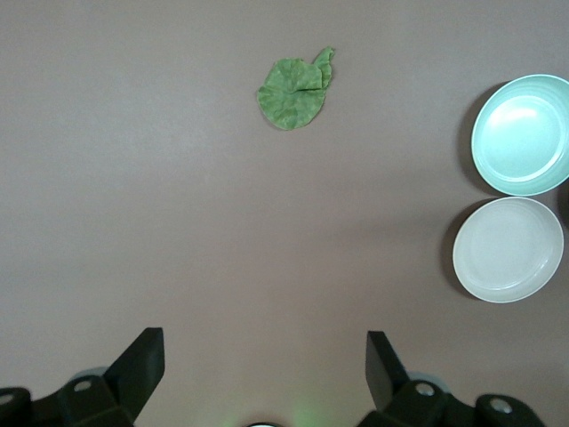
Is the surface at (79, 56) nearer to the camera than the surface at (139, 341), or the other way round? Tell me briefly.
Answer: Going with the surface at (139, 341).
Is the surface at (333, 322) nearer to the camera than the surface at (122, 84), or the other way round? Tell me briefly.
Answer: Going with the surface at (122, 84).
What is the direct line distance between the surface at (79, 56) and the surface at (460, 167)? (in centimetres) No need to be exact. Tell me briefly.
Answer: About 68 centimeters.
If I'm looking through this camera, how far away is the surface at (460, 167)? (in centimetres) No need to be exact. Tell me briefly.
Answer: Somewhere near 61 centimeters.
how far away is the surface at (59, 292) from the camera in this shot
(in centimetres) No need to be exact. Tell me briefly.
Answer: Around 65 centimeters.
How far is the surface at (501, 342) from where the picture was taken? (in centimetres) No need to be exact. Tell me briefly.
Answer: 67 centimeters from the camera.
